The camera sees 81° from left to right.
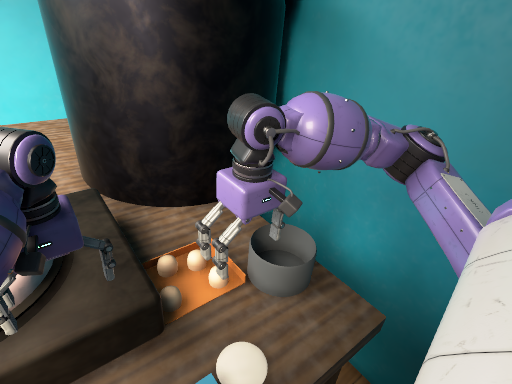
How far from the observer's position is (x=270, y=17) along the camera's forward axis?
1004 mm

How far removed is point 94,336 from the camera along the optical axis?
561 mm

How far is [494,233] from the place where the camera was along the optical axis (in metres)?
0.261

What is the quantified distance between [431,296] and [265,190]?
94.2 centimetres

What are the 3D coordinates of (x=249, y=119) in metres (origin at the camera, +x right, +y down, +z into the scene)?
(-0.009, -0.095, 0.390)

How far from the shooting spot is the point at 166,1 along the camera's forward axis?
80.5 cm

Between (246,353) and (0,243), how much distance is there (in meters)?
0.531

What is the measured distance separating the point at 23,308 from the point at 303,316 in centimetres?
60.3

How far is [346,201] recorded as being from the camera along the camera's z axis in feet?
4.111

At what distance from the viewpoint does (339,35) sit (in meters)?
1.079

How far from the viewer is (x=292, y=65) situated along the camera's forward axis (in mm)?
1293

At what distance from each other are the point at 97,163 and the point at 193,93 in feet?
1.530

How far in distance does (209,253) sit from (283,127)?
25.4 centimetres

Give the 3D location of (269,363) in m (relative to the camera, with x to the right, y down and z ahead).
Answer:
(0.030, 0.375, 0.651)

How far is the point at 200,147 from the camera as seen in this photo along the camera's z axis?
1.046 metres

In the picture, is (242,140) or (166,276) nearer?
(242,140)

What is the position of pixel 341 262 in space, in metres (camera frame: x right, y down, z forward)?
(0.394, 0.325, 1.369)

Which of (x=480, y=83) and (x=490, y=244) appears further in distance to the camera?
(x=480, y=83)

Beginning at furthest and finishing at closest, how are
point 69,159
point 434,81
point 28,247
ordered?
point 69,159 > point 434,81 > point 28,247

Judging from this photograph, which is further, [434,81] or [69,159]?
[69,159]

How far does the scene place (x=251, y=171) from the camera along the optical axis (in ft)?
1.435

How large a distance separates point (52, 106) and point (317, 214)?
193.6 cm

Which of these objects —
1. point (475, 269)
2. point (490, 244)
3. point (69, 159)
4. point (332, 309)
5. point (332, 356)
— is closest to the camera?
point (475, 269)
